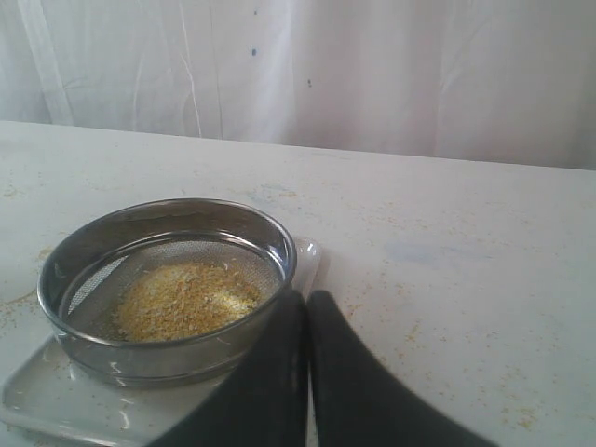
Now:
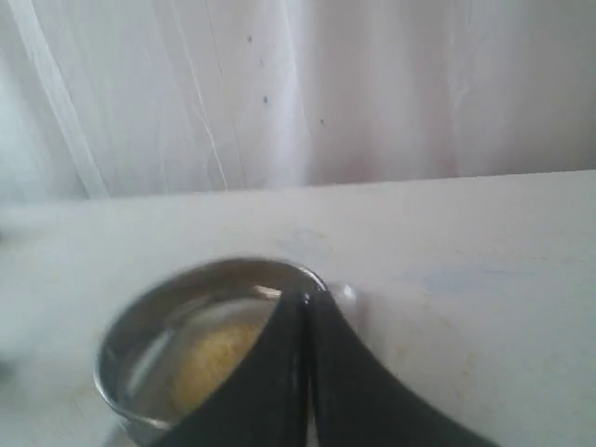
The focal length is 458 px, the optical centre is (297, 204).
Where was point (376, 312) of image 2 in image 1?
[334, 270]
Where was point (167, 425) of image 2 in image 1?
[106, 344]
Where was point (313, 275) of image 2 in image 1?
[279, 226]
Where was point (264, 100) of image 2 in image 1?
[253, 52]
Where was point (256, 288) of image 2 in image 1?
[218, 231]
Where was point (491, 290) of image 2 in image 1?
[448, 264]
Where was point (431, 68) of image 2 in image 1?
[427, 44]
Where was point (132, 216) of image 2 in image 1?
[97, 146]
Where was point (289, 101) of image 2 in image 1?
[278, 54]
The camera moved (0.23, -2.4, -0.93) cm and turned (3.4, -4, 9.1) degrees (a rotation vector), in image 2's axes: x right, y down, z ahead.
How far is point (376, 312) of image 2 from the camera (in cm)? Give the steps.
Match in image 1: (334, 270)
Lens distortion: small
Without the rotation = (334, 270) rotated by (-3.4, 4, -9.1) degrees = (379, 289)
Shift in y = 289 - 312 = -23 px
Pixels from centre = 289 - 204 = 85 px
Depth = (focal length * move down - pixels from centre * move ahead) / shift = (458 * (-2.4) - 85 * (-0.93)) / (-23) = (-1099.2 - (-79.05)) / (-23) = -1020.15 / (-23) = 44.4 cm
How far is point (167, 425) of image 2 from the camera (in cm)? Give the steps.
Match in image 1: (106, 344)
Lens distortion: small
Without the rotation = (106, 344) rotated by (-3.4, 4, -9.1) degrees = (165, 396)
Shift in y = 396 - 425 = -29 px
Pixels from centre = 396 - 204 = 192 px
Depth = (focal length * move down - pixels from centre * move ahead) / shift = (458 * (-2.4) - 192 * (-0.93)) / (-29) = (-1099.2 - (-178.56)) / (-29) = -920.64 / (-29) = 31.7 cm
